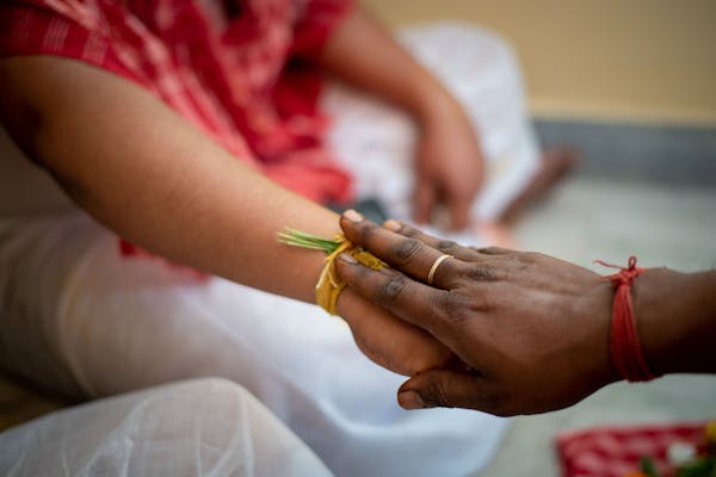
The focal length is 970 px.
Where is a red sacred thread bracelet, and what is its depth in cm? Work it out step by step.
Location: (625, 326)
Opposite edges: (617, 265), (631, 381)
Size in pixels = sqrt((631 - 617)^2 + (381 - 265)^2) = 117 px
Physical size ≈ 6.2 cm
Depth = focal length * physical size / size in pixels = 970 * 6.2 / 117 = 51.4 cm
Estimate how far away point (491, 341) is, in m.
0.539
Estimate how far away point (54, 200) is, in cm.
74.9
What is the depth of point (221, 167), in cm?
61.3
